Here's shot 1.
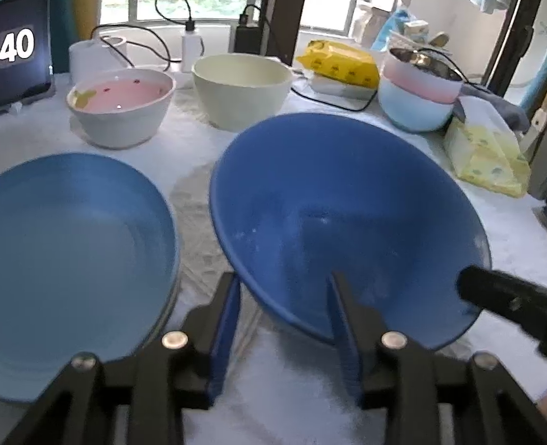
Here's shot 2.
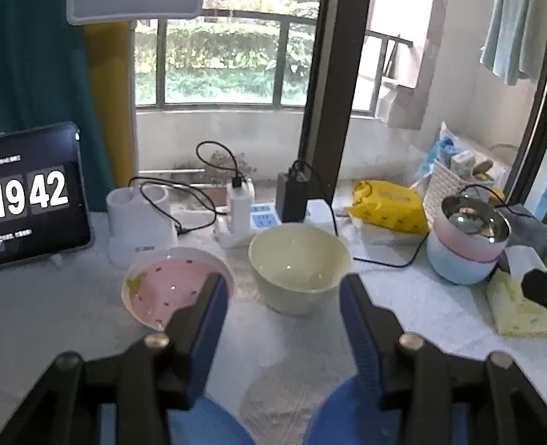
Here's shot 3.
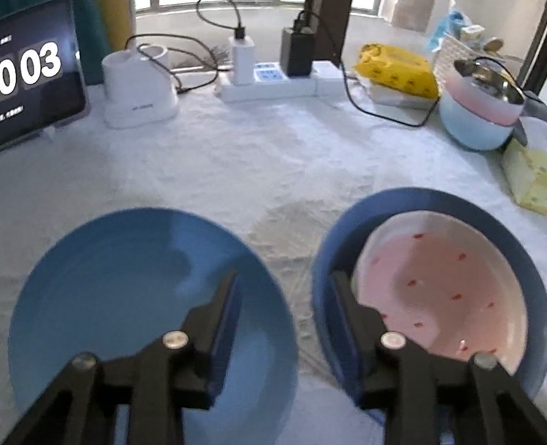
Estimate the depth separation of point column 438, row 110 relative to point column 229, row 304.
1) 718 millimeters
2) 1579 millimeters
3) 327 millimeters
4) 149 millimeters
3
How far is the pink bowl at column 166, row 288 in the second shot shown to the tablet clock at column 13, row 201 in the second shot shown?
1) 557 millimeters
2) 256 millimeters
2
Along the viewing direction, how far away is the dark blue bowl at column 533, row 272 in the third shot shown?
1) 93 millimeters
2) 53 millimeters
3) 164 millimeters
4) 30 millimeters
3
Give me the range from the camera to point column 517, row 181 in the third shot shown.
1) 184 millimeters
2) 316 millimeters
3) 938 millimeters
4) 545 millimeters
2
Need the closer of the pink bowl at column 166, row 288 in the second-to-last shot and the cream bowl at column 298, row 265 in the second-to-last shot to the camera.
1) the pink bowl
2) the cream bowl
1
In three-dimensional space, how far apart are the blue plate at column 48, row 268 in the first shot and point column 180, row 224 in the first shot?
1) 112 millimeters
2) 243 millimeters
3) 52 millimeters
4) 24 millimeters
1
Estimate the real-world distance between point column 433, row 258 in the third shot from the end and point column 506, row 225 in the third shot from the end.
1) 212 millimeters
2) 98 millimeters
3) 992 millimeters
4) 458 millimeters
1
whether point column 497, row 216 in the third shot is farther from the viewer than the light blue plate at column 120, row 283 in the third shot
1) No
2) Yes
2
